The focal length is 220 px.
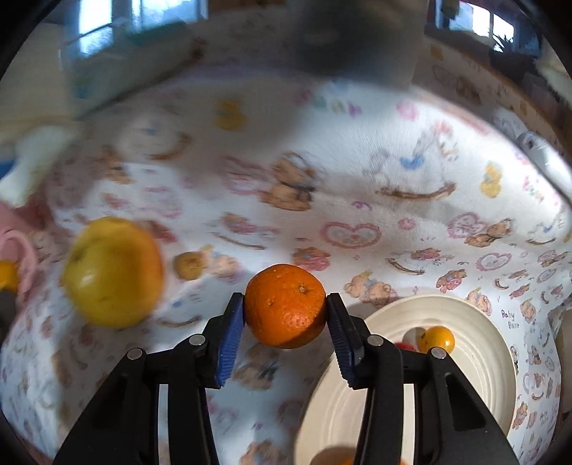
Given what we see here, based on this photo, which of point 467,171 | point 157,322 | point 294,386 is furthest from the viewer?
point 157,322

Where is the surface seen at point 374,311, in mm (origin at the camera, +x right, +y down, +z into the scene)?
(72, 56, 161)

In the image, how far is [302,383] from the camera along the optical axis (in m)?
0.13

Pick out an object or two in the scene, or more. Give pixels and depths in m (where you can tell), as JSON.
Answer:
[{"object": "cream ribbed plate", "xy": [476, 361]}, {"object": "small brownish fruit", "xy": [190, 265], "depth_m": 0.179}, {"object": "apple", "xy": [113, 272], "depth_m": 0.106}]

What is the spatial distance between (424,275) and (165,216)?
0.20 meters

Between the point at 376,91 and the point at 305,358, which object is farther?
the point at 305,358

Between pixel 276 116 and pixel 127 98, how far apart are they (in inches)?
4.87

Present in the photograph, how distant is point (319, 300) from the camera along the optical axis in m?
0.11

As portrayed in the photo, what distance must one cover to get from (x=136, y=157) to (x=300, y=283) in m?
0.12

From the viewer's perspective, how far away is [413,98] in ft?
0.25

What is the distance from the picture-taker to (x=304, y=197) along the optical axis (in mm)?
103

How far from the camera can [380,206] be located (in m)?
0.10

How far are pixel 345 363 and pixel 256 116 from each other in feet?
0.34

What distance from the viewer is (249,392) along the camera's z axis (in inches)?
4.86

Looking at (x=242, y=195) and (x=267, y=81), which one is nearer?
(x=267, y=81)

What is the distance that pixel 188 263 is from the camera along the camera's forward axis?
0.587 ft

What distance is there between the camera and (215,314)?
0.16 m

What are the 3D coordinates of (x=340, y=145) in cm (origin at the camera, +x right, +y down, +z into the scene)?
(2.1, -3.8, 7.9)
